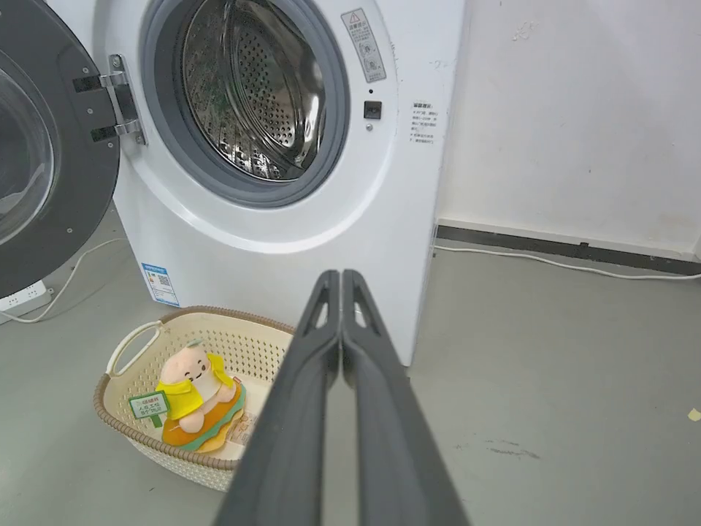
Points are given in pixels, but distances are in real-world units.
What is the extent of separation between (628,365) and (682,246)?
436 mm

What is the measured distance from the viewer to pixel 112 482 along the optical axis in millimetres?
531

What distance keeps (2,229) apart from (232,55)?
49.5 centimetres

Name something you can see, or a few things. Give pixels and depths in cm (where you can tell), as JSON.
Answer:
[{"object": "plush toy", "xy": [196, 388], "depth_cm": 53.1}, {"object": "washing machine door", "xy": [85, 191], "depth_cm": 54.8}, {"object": "grey-rimmed steel drum", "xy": [254, 95], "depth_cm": 80.8}, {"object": "cream basket", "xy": [123, 351]}]

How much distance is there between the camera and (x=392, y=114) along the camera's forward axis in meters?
0.457

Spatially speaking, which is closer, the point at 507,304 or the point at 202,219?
the point at 202,219

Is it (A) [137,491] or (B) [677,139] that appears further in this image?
(B) [677,139]

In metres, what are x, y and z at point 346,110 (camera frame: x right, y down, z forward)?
(-0.005, -0.204, 0.478)

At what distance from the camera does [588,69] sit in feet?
2.595

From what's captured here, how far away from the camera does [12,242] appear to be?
1.612 feet

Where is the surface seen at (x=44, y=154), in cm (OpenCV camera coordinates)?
(-43.8, -15.6, 47.9)

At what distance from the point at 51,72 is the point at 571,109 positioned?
3.307 ft

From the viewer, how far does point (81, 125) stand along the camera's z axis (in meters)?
0.510

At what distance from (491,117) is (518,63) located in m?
0.129

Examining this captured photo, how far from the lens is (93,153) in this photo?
536 mm

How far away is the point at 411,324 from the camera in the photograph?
2.041 feet

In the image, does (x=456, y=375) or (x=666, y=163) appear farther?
(x=666, y=163)

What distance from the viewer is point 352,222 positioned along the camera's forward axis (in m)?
0.545
